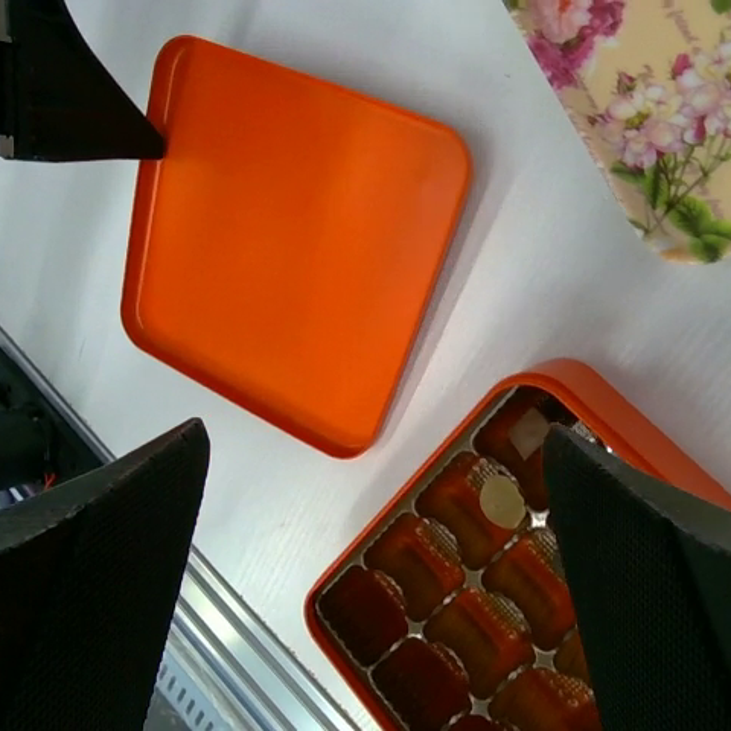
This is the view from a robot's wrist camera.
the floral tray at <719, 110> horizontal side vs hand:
Right.
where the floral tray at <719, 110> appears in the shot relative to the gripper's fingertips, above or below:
Above.
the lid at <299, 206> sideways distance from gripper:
Left by 4 centimetres.
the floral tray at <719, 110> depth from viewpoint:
23 centimetres.
